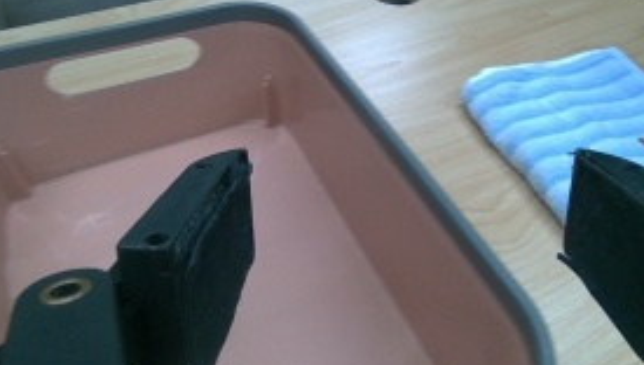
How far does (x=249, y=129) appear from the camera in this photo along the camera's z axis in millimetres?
349

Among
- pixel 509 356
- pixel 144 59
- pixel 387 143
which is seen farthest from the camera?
pixel 144 59

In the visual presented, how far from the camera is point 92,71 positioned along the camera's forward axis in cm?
39.9

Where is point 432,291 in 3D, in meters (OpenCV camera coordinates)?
(0.048, 0.047, 0.219)

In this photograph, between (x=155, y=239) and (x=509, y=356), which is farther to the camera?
(x=509, y=356)

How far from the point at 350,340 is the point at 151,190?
0.495 feet

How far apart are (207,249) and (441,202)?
0.441 feet

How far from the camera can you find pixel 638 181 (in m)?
0.08

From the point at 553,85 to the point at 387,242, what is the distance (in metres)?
0.21

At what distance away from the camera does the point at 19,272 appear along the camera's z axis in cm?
27.4

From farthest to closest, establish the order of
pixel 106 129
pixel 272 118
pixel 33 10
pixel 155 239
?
1. pixel 33 10
2. pixel 272 118
3. pixel 106 129
4. pixel 155 239

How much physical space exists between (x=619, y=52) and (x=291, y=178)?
0.931 ft

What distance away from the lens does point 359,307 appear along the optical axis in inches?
10.21

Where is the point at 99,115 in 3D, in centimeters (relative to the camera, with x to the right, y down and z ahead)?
(-13.1, -4.0, 30.7)

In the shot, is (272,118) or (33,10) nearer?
(272,118)

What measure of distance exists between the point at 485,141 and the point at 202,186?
0.29 m

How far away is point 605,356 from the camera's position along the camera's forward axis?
0.24 m

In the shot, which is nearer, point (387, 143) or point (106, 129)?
point (387, 143)

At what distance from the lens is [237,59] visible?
0.32 m

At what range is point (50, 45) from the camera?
10.71 inches

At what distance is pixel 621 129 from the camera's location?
1.090ft

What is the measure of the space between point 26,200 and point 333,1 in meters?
0.31

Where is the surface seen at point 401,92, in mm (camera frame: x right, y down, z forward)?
(61, -69, 382)
